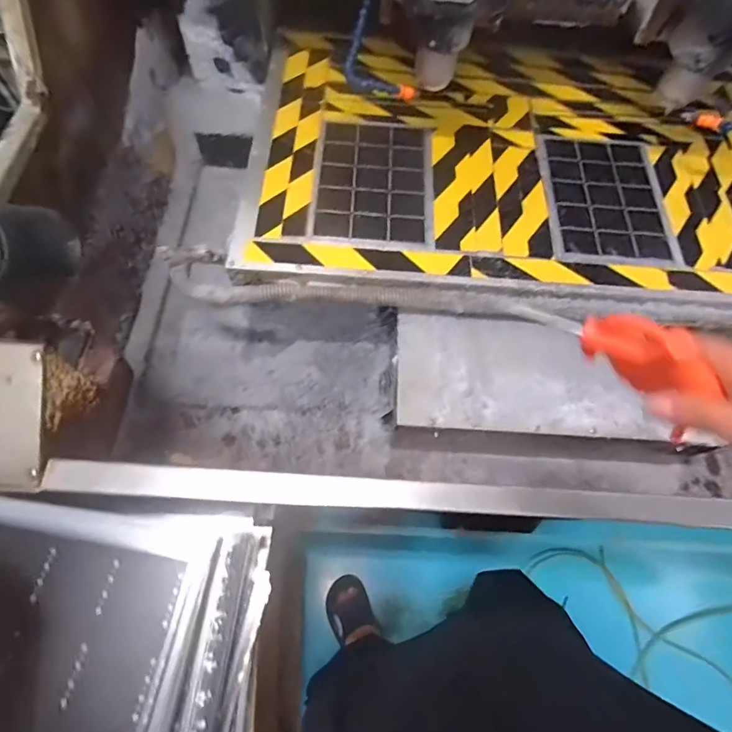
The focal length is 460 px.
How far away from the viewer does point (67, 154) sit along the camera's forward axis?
60.9 cm

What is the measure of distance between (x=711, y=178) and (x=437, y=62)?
51.5 cm

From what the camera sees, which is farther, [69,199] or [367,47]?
[367,47]

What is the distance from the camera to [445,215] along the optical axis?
0.728 metres

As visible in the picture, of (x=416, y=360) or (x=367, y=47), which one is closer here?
(x=416, y=360)

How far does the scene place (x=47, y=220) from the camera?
42.6 cm

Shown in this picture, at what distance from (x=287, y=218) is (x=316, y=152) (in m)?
0.149

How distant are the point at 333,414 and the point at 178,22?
30.57 inches

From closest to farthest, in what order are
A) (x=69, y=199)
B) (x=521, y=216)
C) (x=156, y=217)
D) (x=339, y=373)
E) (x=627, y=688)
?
1. (x=627, y=688)
2. (x=69, y=199)
3. (x=521, y=216)
4. (x=339, y=373)
5. (x=156, y=217)

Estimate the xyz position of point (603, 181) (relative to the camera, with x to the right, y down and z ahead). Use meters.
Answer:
(0.405, -0.315, 0.784)

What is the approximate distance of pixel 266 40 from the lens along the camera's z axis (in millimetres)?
873

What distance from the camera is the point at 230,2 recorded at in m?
0.822

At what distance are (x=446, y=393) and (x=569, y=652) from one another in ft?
1.115

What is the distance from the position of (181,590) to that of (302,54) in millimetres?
912

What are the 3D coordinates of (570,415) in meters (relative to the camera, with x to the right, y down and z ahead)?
(0.288, 0.069, 0.646)

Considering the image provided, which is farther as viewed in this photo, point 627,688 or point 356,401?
point 356,401

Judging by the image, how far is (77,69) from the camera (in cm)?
63.7

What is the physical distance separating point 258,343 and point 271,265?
225 mm

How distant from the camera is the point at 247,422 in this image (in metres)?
0.773

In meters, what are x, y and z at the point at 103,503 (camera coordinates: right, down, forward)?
(-0.231, 0.121, 0.403)

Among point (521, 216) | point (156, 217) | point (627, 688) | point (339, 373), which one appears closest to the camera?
point (627, 688)

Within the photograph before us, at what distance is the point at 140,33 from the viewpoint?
0.802 meters

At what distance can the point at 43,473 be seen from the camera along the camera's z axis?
1.366 ft
